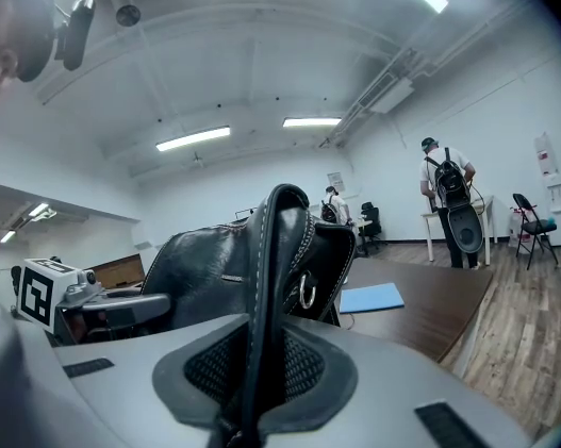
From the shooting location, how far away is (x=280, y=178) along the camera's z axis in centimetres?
402.7

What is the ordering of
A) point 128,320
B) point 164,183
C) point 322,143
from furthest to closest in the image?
point 322,143
point 164,183
point 128,320

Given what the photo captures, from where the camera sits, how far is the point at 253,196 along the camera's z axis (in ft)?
12.466

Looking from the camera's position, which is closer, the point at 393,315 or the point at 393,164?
the point at 393,315

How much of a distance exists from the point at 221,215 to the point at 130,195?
2.155 meters

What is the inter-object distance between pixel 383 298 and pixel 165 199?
4.197 metres

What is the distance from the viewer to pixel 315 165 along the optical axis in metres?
4.336

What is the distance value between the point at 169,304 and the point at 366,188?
4.964 meters

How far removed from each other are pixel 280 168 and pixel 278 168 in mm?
57

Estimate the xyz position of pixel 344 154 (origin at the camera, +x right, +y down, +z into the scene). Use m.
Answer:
(1.972, -2.116, 4.648)

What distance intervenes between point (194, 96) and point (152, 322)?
309.7 cm

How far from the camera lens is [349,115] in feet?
10.567

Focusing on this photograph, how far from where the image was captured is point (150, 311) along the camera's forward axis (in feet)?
0.402

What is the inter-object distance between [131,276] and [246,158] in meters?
4.027

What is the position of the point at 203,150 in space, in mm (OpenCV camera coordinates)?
(-1705, -1699, 3249)

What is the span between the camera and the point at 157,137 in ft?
7.654

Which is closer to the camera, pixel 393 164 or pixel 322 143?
pixel 393 164

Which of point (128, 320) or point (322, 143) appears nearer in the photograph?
point (128, 320)

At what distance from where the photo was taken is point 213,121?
8.630 ft

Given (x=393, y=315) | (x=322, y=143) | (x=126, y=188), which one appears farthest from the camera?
(x=322, y=143)

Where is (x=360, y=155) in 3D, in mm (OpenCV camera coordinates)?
(2226, -1887, 4131)

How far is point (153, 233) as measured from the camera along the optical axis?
3065 millimetres

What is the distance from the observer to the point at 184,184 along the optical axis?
3.389 m
